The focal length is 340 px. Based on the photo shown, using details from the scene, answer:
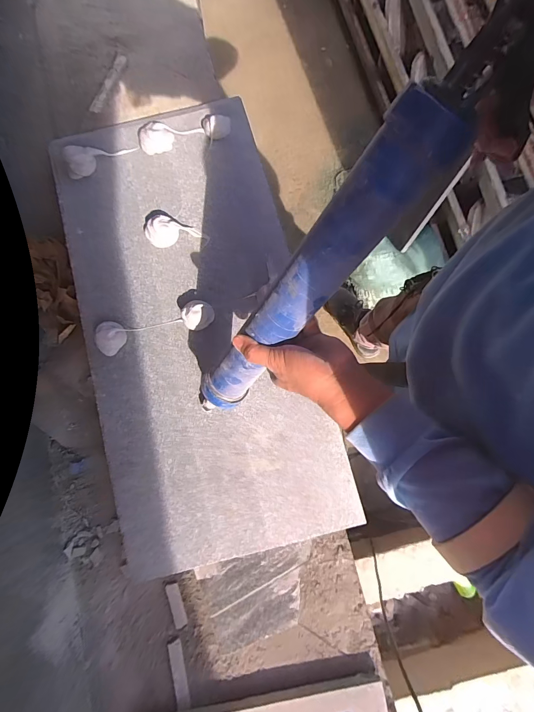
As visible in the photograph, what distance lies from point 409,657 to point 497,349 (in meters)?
1.307

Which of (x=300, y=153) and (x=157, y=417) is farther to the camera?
(x=300, y=153)

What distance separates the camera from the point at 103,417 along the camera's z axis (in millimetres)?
524

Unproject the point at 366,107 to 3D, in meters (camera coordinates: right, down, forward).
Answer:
(0.443, -1.112, 1.508)

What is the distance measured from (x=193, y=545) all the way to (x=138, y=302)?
38.3 centimetres

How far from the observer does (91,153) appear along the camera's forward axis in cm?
58.9

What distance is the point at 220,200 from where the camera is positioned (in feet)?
1.932

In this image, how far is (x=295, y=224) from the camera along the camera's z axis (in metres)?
1.436

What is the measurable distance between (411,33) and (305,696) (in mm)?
1889

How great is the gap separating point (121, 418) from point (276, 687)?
0.449 meters

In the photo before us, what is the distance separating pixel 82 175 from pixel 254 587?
2.398 feet

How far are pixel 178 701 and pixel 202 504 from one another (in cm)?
28.8

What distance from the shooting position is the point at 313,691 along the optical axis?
474 millimetres

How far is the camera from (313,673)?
487 mm

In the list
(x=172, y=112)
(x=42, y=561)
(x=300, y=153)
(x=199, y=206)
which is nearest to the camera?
(x=42, y=561)

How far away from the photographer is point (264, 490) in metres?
0.498

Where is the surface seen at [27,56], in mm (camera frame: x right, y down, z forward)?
(-504, -630, 710)

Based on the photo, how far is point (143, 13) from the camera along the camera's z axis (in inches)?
27.38

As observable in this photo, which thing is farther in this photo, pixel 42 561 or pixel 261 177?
pixel 261 177

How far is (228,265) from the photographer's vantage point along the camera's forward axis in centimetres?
56.2

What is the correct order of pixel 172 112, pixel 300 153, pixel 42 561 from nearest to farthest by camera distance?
pixel 42 561, pixel 172 112, pixel 300 153

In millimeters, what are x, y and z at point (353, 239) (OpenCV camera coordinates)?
(68, -92, 266)

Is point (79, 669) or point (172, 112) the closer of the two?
point (79, 669)
